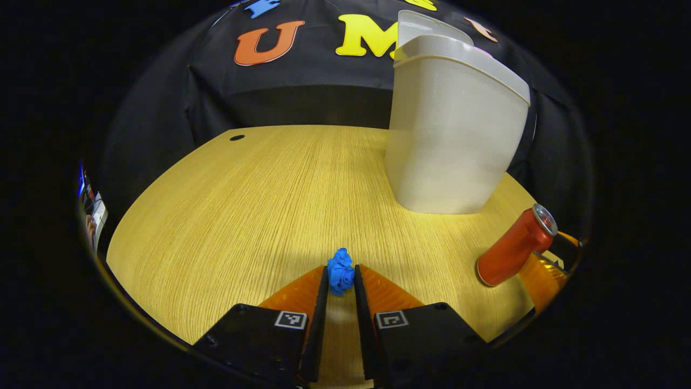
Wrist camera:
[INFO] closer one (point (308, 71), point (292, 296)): point (292, 296)
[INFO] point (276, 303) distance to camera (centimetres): 7.0
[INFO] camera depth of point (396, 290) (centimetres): 8.7
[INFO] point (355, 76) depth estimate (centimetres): 48.1
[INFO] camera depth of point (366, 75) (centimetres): 48.2
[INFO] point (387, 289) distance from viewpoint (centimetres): 8.9
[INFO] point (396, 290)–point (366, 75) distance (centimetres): 70.1
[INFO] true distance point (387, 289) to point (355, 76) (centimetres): 68.8
